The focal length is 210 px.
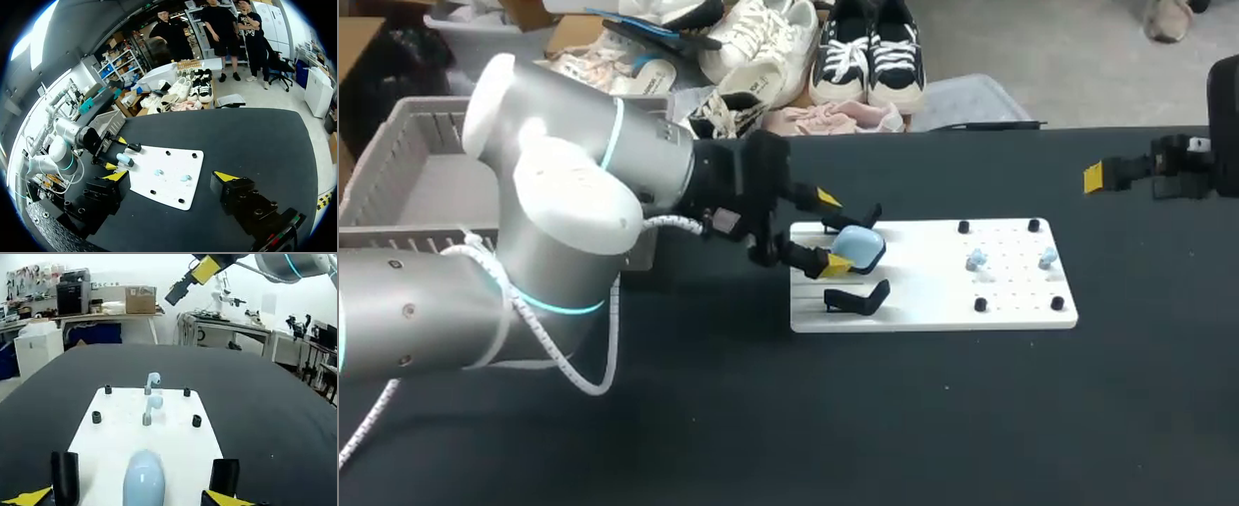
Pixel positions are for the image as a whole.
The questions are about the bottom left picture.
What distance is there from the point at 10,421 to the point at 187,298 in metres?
3.01

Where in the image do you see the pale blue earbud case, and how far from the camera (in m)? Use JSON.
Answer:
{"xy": [143, 497], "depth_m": 0.090}

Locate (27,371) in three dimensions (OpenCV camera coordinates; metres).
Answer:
(-1.563, -0.148, 1.943)

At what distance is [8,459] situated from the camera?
0.16m

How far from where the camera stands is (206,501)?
9.0 cm

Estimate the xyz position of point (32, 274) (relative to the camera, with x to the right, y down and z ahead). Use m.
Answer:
(-2.063, -1.871, 2.530)

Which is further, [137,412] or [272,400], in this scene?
[272,400]

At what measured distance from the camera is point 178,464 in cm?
18.3

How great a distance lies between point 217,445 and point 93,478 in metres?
0.13

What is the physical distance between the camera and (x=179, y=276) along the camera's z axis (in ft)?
9.25

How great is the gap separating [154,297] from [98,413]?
2.34 metres

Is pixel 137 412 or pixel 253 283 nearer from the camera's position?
pixel 137 412

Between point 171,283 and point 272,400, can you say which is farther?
point 171,283

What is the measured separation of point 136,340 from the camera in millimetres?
3102

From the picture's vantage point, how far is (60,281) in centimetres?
233.4

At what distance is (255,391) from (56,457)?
37.1 cm

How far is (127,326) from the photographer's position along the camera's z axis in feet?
9.81

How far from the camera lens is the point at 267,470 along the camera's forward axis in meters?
0.19
